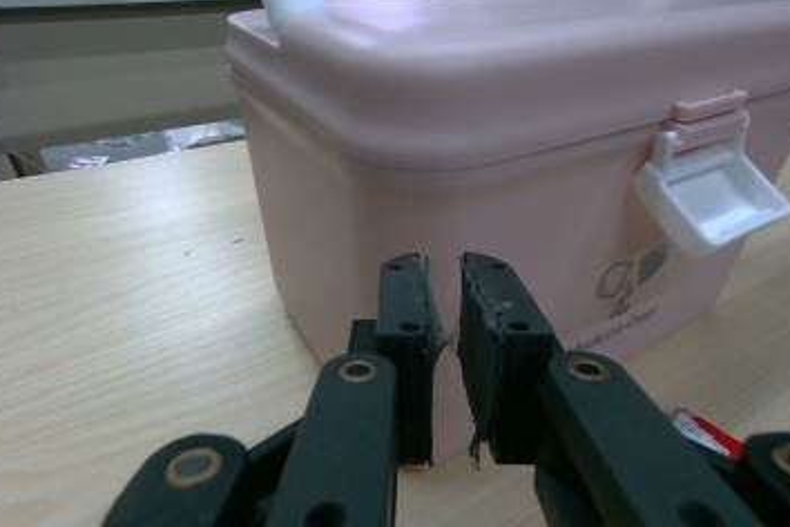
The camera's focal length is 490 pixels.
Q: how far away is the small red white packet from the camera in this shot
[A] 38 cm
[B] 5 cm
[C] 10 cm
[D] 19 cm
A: D
